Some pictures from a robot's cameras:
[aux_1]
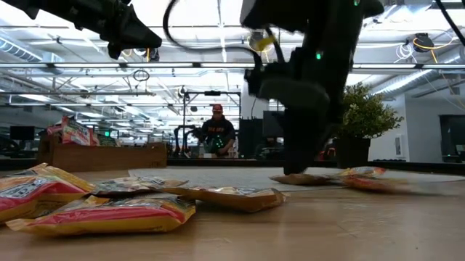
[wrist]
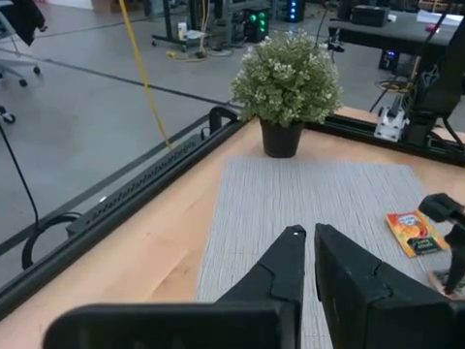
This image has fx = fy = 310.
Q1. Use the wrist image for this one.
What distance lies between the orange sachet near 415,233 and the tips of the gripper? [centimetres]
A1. Approx. 40 cm

